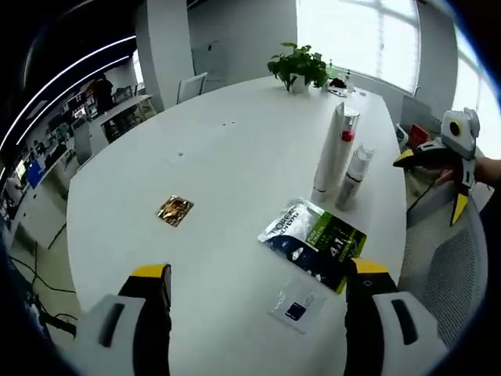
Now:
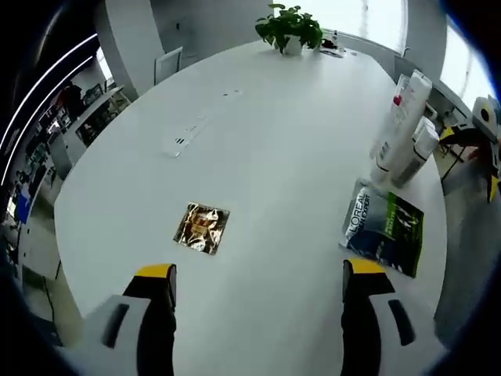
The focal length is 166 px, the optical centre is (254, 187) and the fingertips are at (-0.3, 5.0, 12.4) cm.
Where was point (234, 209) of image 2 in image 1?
[198, 203]
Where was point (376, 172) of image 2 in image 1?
[315, 194]
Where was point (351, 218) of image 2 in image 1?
[276, 224]
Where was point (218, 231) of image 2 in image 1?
[183, 213]
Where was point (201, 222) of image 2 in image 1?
[175, 207]
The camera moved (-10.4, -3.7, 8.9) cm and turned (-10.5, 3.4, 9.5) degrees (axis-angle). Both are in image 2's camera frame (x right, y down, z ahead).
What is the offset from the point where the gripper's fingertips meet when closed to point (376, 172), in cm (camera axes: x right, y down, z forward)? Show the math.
Same point in image 1: (315, 194)
Lens distortion: too large to triangulate
Depth ~ 20.8 cm
Right of the camera ~ 19.2 cm
Down from the camera ~ -2.3 cm
From the fingertips = (right, down, depth) - fingertips = (19.2, -2.3, 20.8) - (-0.3, 5.0, 12.4) = (19.5, -7.3, 8.4) cm
Between the fingers? no
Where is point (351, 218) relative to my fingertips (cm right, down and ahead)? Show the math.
Same point in image 1: (276, 224)
Lens distortion: too large to triangulate
Depth ~ 19.3 cm
Right of the camera ~ 13.2 cm
Down from the camera ~ 4.3 cm
From the fingertips = (right, down, depth) - fingertips = (13.2, 4.3, 19.3) - (-0.3, 5.0, 12.4) = (13.5, -0.7, 6.9) cm
Between the fingers? no
